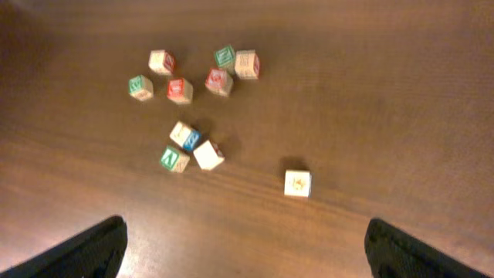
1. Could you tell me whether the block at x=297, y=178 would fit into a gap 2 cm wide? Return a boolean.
False
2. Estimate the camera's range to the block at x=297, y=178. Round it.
~32 cm
